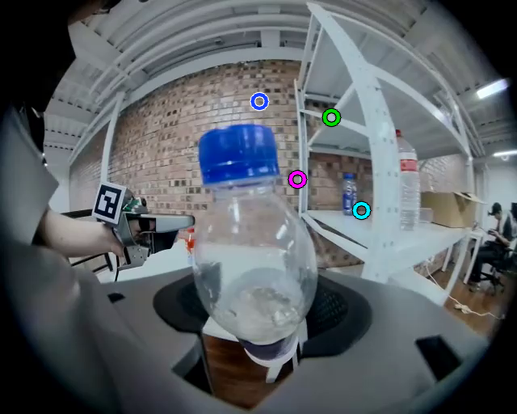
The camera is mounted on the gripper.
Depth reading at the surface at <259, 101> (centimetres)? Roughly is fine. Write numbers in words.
Seventy-six centimetres

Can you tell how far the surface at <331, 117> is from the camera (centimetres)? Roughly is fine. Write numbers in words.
Thirty centimetres

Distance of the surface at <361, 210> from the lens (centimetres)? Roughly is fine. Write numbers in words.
Seventy-five centimetres

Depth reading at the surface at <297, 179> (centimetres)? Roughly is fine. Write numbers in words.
Seventy-eight centimetres

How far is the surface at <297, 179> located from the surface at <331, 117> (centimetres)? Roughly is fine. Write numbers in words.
Forty-nine centimetres

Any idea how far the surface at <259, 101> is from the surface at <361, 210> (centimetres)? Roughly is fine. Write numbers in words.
One hundred eleven centimetres

